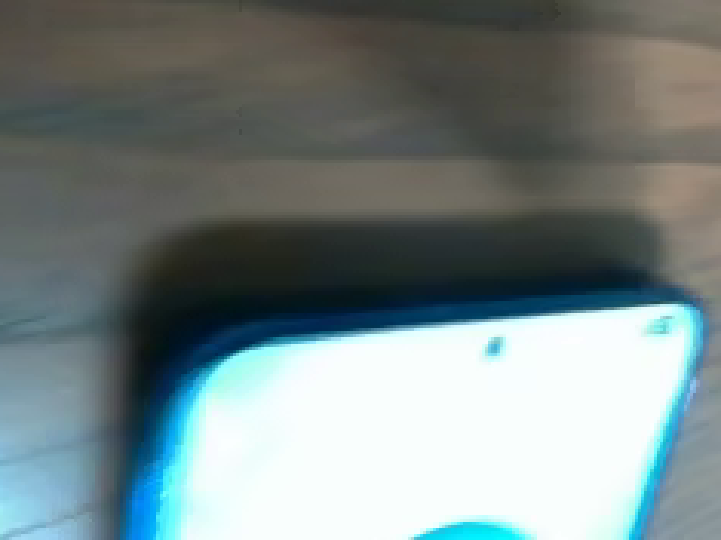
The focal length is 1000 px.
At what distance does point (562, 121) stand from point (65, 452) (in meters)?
0.062

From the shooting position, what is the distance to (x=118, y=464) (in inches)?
3.74

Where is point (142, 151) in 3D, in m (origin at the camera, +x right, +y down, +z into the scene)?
(-0.018, -0.010, 0.085)

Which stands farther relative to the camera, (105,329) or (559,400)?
(559,400)

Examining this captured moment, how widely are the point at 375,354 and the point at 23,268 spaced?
0.107 feet

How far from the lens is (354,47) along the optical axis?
9.3 centimetres

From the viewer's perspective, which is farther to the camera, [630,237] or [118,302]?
[630,237]

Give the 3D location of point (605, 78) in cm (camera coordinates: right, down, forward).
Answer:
(2.8, -2.2, 11.3)

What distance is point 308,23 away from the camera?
89 mm

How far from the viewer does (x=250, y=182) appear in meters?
0.092

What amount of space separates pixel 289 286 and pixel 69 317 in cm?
2.1

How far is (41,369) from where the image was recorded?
0.087m

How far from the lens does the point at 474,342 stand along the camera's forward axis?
4.06 inches

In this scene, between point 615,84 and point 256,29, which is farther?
point 615,84

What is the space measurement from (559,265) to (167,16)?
58mm

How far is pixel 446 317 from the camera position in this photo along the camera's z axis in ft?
0.333

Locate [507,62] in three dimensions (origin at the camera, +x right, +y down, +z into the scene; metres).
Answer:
(0.015, -0.022, 0.104)

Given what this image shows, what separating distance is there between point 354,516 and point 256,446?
17mm

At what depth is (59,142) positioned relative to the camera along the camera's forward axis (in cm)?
8.1

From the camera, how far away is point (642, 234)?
0.416ft
